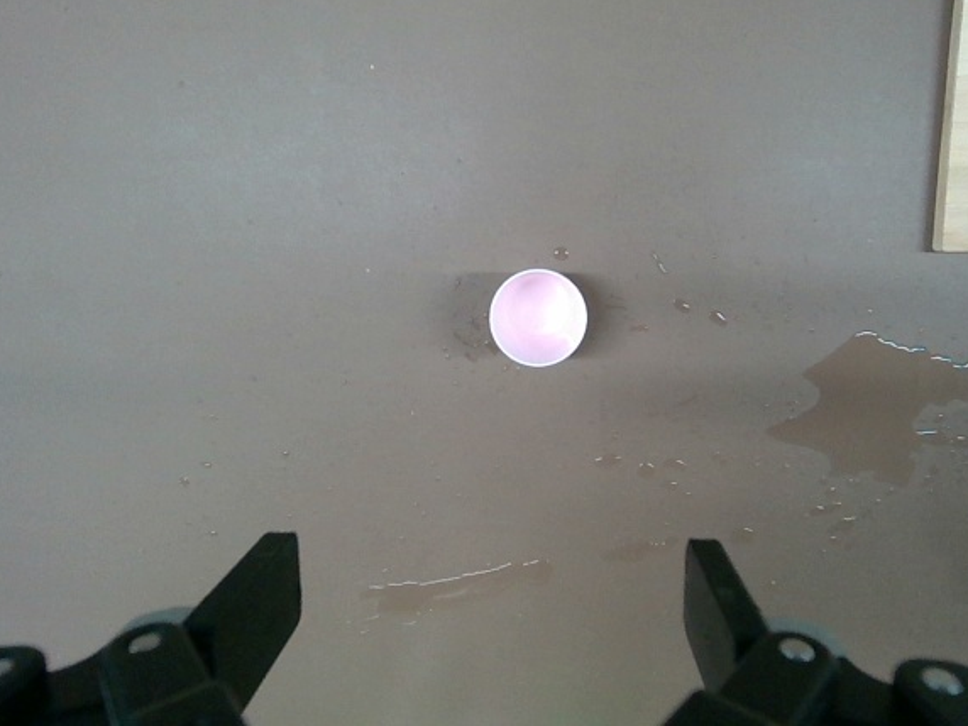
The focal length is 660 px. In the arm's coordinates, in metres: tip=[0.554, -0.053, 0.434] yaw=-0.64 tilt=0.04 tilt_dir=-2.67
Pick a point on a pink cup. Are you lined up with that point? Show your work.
Pink cup: at (539, 310)
Spot straight below the gripper: (531, 342)
Gap right in the picture ≈ 0.007 m
Gap up in the picture ≈ 0.026 m
Picture right, in the arm's axes = (cos(yaw), sin(yaw)) = (cos(-0.64), sin(-0.64)) = (0.802, -0.597)
Picture up, in the arm's axes = (-sin(yaw), cos(yaw)) = (0.597, 0.802)
Move = gap right × picture right + gap up × picture up = 0.007 × (0.802, -0.597) + 0.026 × (0.597, 0.802) = (0.021, 0.017) m
New position = tip + move = (0.554, -0.053) + (0.021, 0.017) = (0.575, -0.036) m
Distance to move = √(0.021² + 0.017²) = 0.027 m
Lined up (within 0.02 m)? 0.027 ≥ 0.02, so no
